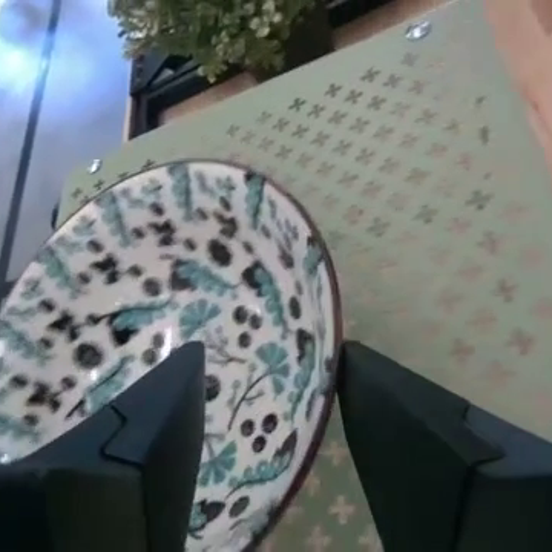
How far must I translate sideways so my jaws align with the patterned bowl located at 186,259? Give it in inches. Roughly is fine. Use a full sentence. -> The left-right offset of the patterned bowl located at 186,259 with respect to the end effector is 1 in to the left.
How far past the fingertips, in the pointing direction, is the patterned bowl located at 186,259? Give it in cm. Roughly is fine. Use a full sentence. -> Ignoring sideways offset, the patterned bowl located at 186,259 is ahead of the fingertips along the gripper's pointing direction by 6 cm.
